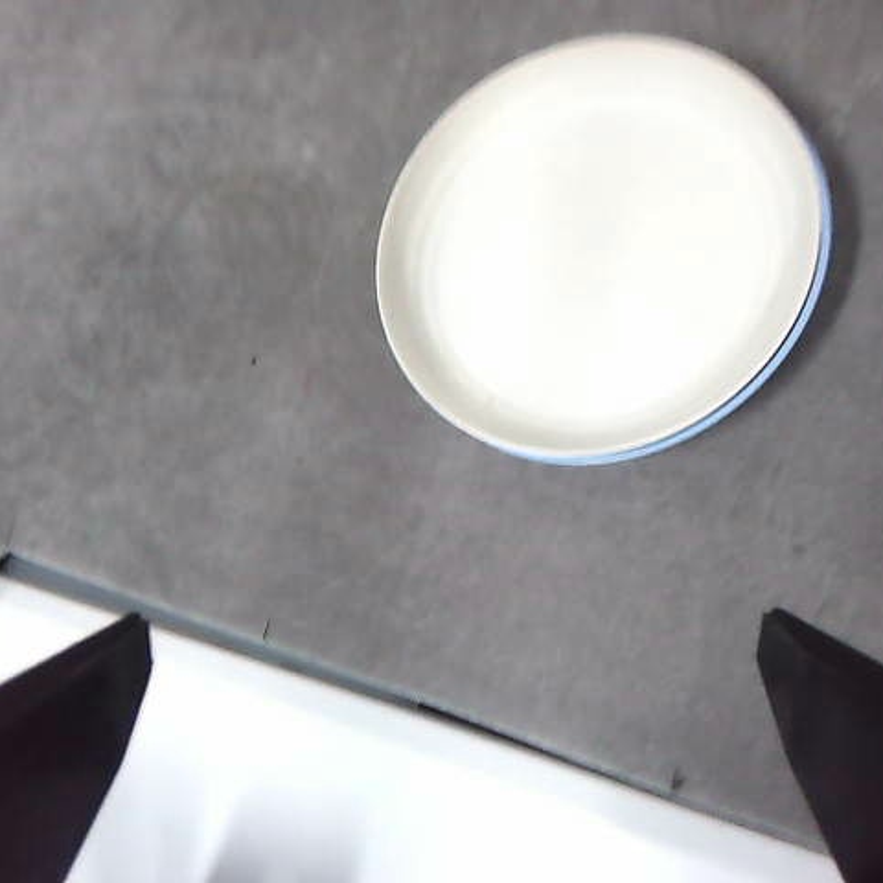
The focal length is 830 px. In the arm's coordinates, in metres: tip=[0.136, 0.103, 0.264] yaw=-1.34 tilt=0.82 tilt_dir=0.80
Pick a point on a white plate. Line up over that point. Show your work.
White plate: at (596, 241)
Spot straight below the gripper: (766, 676)
Gap right in the image ~ -0.057 m
Gap up in the image ~ 0.203 m
Image right, in the arm's axes = (cos(yaw), sin(yaw)) = (cos(-1.34), sin(-1.34)) = (0.229, -0.973)
Image up, in the arm's axes = (-sin(yaw), cos(yaw)) = (0.973, 0.229)
Move = gap right * image right + gap up * image up = -0.057 * (0.229, -0.973) + 0.203 * (0.973, 0.229) = (0.184, 0.102) m
New position = tip + move = (0.136, 0.103) + (0.184, 0.102) = (0.320, 0.205) m
Length of the move = sqrt(0.184**2 + 0.102**2) = 0.210 m
Lined up already (within 0.02 m)? 0.210 >= 0.02, so no
